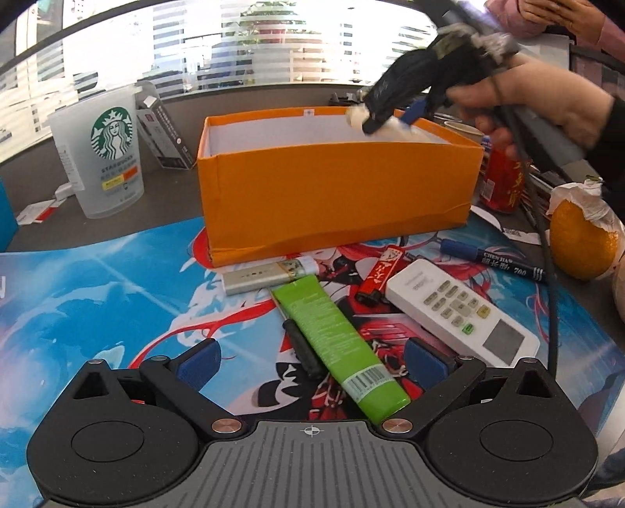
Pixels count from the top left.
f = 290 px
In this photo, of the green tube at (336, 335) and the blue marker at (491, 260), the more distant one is the blue marker.
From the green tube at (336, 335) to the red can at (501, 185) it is 0.339 m.
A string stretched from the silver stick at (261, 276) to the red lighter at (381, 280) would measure 0.099 m.
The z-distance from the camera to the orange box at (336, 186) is 0.241 m.
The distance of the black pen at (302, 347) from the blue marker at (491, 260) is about 0.215 m.
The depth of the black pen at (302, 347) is 0.188 m.
